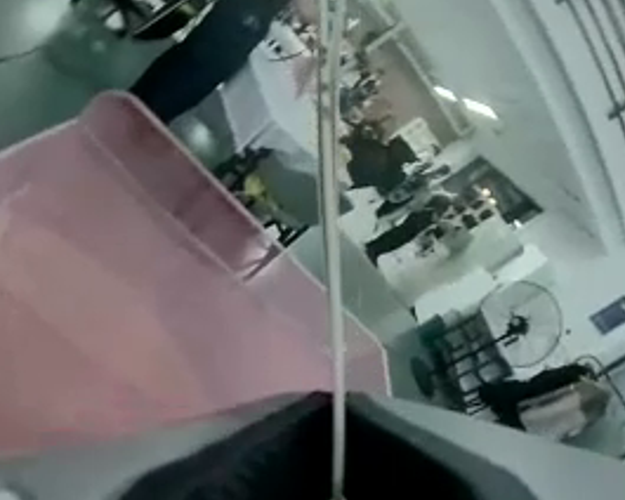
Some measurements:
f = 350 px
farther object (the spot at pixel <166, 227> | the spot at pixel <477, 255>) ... The spot at pixel <477, 255>
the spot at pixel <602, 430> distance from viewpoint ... 93 inches
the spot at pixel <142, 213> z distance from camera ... 10 inches
